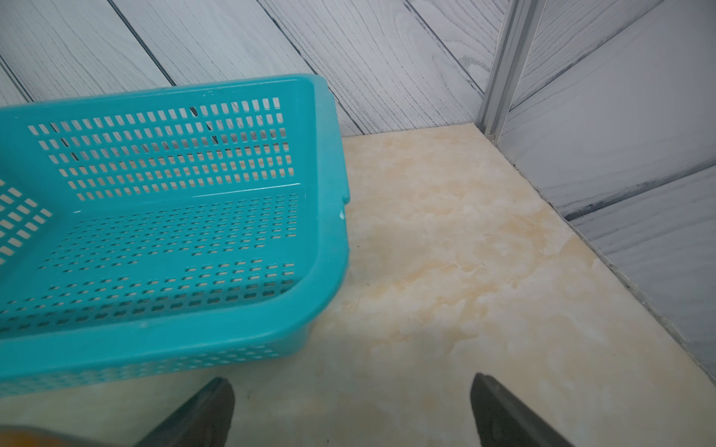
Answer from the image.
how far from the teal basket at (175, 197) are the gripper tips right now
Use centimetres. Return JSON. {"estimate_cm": 30}
